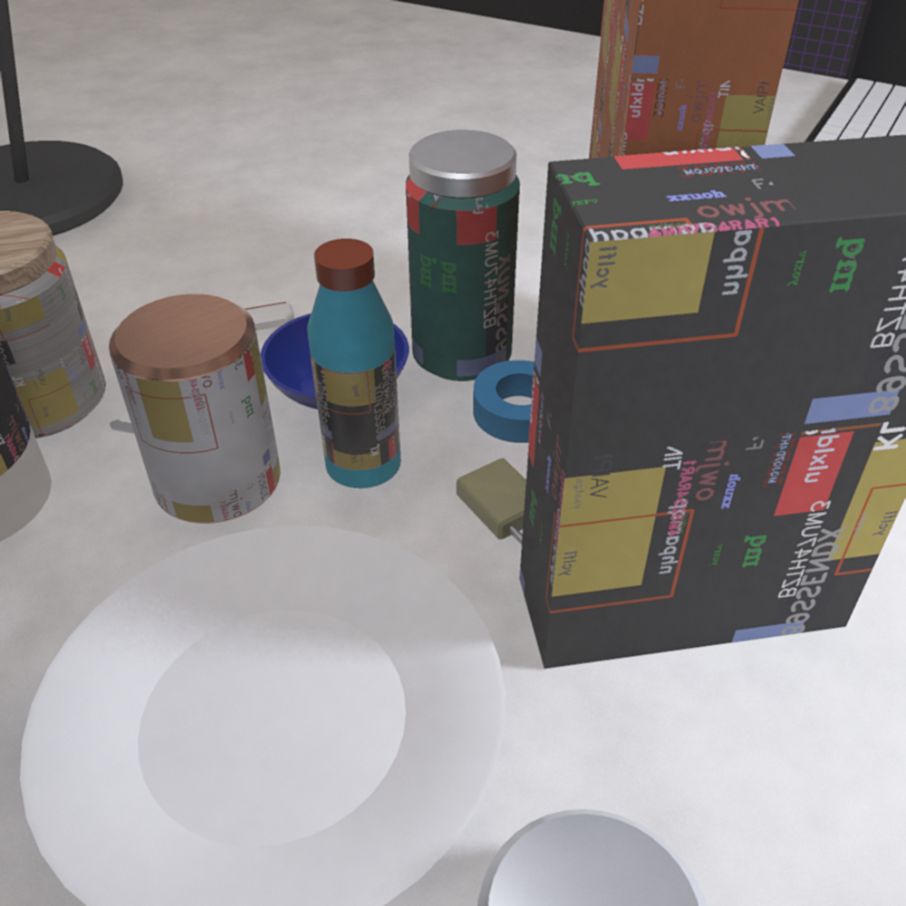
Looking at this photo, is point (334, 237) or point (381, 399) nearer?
point (381, 399)

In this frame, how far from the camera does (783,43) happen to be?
0.352 meters

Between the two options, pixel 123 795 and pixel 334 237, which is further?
pixel 334 237

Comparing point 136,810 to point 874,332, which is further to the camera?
point 136,810

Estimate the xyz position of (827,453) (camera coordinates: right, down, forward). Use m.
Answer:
(0.153, 0.000, 0.380)

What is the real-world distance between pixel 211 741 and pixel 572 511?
195 millimetres

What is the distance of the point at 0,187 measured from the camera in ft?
2.597

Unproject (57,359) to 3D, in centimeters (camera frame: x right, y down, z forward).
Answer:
(-23.5, -5.6, 55.2)

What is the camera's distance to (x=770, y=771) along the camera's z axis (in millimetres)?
414

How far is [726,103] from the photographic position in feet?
1.209

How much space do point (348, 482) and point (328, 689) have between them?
0.141m

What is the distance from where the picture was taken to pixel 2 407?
48.8 cm

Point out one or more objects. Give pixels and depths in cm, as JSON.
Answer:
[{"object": "box", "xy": [714, 395], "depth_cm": 34.8}, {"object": "can", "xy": [197, 406], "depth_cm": 46.5}]

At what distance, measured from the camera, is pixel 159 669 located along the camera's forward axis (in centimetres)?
44.9

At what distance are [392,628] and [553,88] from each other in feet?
2.387

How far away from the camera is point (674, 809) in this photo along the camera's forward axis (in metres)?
0.401

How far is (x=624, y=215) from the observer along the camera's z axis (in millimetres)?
306

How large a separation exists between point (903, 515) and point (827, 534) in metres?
0.143
